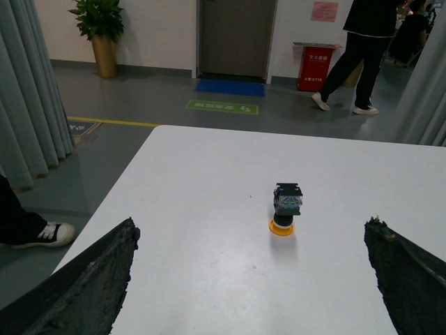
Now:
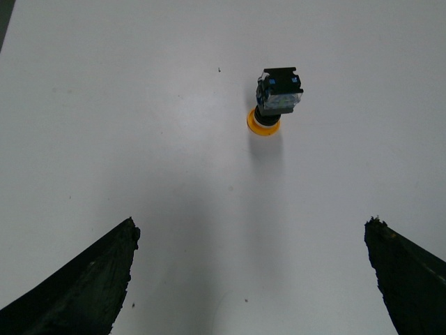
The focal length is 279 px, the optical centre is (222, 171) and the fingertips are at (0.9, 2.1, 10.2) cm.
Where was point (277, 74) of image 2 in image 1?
[284, 186]
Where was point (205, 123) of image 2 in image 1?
[238, 224]
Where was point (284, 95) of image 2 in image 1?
[290, 197]
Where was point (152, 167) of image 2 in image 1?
[198, 246]
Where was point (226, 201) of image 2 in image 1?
[250, 274]
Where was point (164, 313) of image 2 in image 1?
out of view
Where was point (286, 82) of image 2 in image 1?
[291, 190]
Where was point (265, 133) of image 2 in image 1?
[283, 233]
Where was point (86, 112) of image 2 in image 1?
[159, 212]
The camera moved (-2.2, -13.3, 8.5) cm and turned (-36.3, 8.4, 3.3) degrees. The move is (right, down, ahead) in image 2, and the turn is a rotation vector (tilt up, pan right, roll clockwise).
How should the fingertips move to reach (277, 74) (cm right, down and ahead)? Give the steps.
In image 1: (284, 186)
Lens distortion: small
With the camera's turn undone = (284, 186) rotated by (36.3, -8.4, -3.3) degrees = (244, -13)
Disparity in y = -13 - 74 = -87 px
Pixels from centre = -13 - 171 = -184 px
Depth = (focal length * move down - pixels from centre * move ahead) / disparity = (279 * (-13.3) - (-184) * 8.5) / (-87) = (-3710.7 - (-1564)) / (-87) = -2146.7 / (-87) = 24.7 cm
Right of the camera = (x - centre x) * depth / focal length = (277 - 222) * 24.7 / 279 = 4.9 cm
Down from the camera = (y - centre y) * depth / focal length = (74 - 171) * 24.7 / 279 = -8.6 cm
From the fingertips = (right, down, depth) - fingertips = (4.9, -8.6, 24.7) - (0.9, 2.1, 10.2) = (4.0, -10.7, 14.5) cm
Would closing now pinch that exact spot? no
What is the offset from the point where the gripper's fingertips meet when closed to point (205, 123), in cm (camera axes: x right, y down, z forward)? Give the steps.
In image 1: (238, 224)
Lens distortion: small
With the camera's turn undone = (238, 224) rotated by (36.3, -8.4, -3.3) degrees = (193, 37)
Disparity in y = 37 - 123 = -86 px
Pixels from centre = 37 - 171 = -134 px
Depth = (focal length * move down - pixels from centre * move ahead) / disparity = (279 * (-13.3) - (-134) * 8.5) / (-86) = (-3710.7 - (-1139)) / (-86) = -2571.7 / (-86) = 29.9 cm
Right of the camera = (x - centre x) * depth / focal length = (205 - 222) * 29.9 / 279 = -1.8 cm
Down from the camera = (y - centre y) * depth / focal length = (123 - 171) * 29.9 / 279 = -5.1 cm
From the fingertips = (right, down, depth) - fingertips = (-1.8, -5.1, 29.9) - (0.9, 2.1, 10.2) = (-2.7, -7.2, 19.7) cm
Would closing now pinch that exact spot? no
